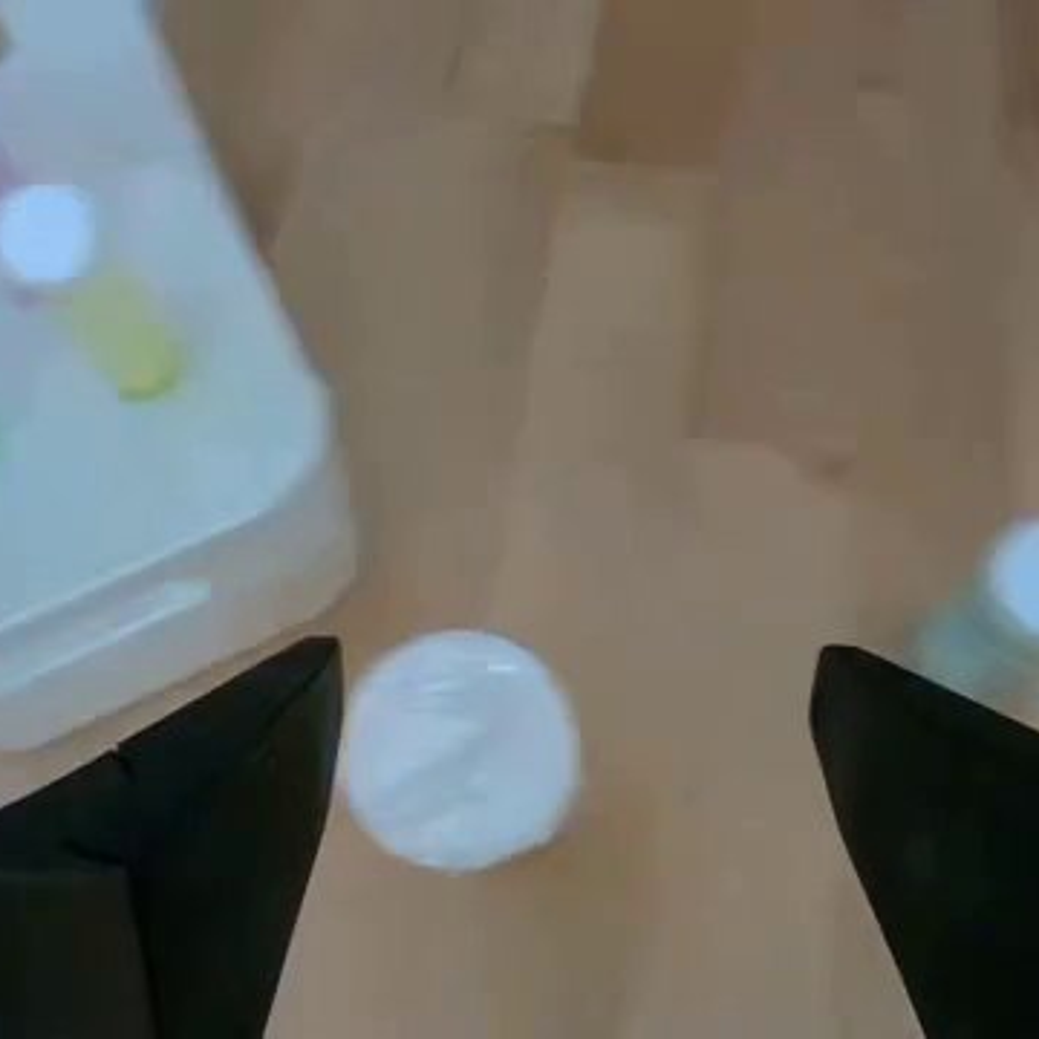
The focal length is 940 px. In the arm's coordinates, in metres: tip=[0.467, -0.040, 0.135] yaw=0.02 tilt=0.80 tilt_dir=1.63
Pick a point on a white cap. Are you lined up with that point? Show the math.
White cap: at (463, 754)
Going straight down, the gripper lands at: (570, 800)
Gap right in the image ≈ -0.020 m
Gap up in the image ≈ 0.009 m
Image right, in the arm's axes = (cos(yaw), sin(yaw)) = (cos(0.02), sin(0.02)) = (1.000, 0.020)
Image up, in the arm's axes = (-sin(yaw), cos(yaw)) = (-0.020, 1.000)
Move = gap right × image right + gap up × image up = -0.020 × (1.000, 0.020) + 0.009 × (-0.020, 1.000) = (-0.020, 0.009) m
Target = tip + move = (0.467, -0.040) + (-0.020, 0.009) = (0.447, -0.031) m
Distance to move = √((-0.020)² + 0.009²) = 0.022 m
Lined up (within 0.02 m)? 0.022 ≥ 0.02, so no
